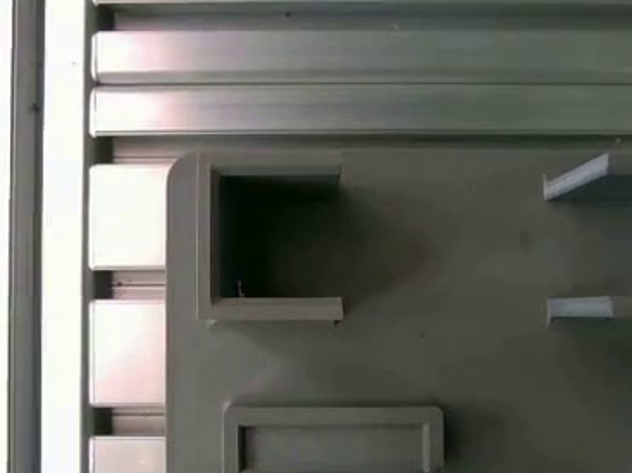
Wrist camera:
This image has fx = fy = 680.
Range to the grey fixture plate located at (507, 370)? 7.5 inches
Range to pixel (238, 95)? 8.0 inches
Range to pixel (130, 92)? 8.0 inches
